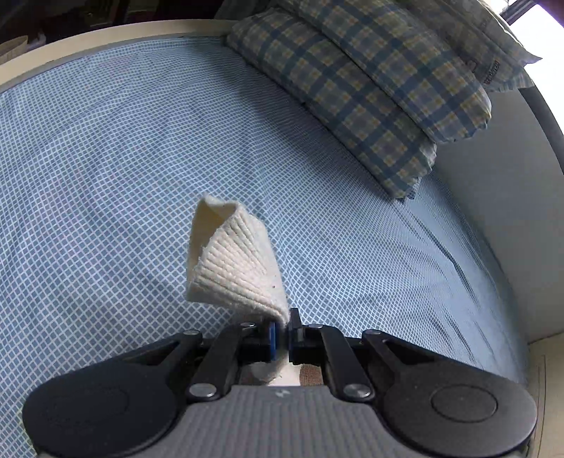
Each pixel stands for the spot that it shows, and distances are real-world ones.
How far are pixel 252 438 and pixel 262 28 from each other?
636mm

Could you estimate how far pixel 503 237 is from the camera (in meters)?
0.840

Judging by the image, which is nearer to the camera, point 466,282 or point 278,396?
point 278,396

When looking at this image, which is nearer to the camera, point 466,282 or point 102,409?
point 102,409

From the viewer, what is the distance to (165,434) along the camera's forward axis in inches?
1.59

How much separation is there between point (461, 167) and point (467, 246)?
12.40 inches

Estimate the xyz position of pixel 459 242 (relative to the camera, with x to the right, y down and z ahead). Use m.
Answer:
(0.532, 0.000, 0.679)

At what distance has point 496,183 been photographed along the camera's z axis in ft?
2.459

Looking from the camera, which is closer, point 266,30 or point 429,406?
point 429,406

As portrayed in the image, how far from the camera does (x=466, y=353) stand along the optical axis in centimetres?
47.4

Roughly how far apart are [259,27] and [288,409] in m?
0.635

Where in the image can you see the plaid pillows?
[370,88]

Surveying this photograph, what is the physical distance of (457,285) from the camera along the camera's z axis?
22.07 inches

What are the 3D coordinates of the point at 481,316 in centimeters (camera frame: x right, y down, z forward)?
(58.1, 22.1, 59.6)

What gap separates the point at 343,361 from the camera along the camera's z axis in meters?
0.073

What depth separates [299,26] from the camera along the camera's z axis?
1.338 feet

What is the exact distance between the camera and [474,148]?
73.5cm

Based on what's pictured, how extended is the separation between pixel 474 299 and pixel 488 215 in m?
0.459
